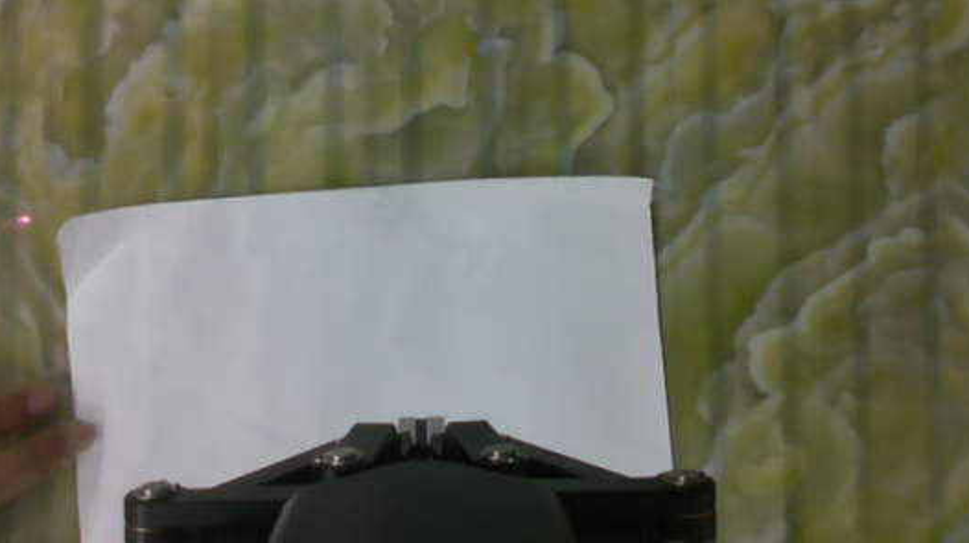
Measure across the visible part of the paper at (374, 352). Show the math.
Actual size ≈ 29.7 cm
Endpoints: (72, 379), (659, 328)
Size in the image = √((659 − 72)² + (379 − 328)²) = 589 px
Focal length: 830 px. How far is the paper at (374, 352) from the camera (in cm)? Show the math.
Depth = focal length × actual size / size in the image = 830 × 29.7 / 589 = 41.9 cm
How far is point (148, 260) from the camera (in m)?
0.415
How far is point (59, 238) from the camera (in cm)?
41.2
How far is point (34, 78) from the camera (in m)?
0.416
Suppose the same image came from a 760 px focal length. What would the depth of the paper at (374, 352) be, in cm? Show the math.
Depth = focal length × actual size / size in the image = 760 × 29.7 / 589 = 38.3 cm
